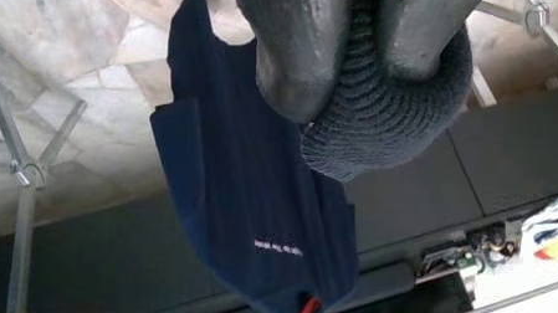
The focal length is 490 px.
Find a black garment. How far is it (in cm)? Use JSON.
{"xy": [269, 224], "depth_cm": 77.4}
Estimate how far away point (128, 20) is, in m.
1.084
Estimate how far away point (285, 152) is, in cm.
89.8
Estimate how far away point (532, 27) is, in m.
1.067
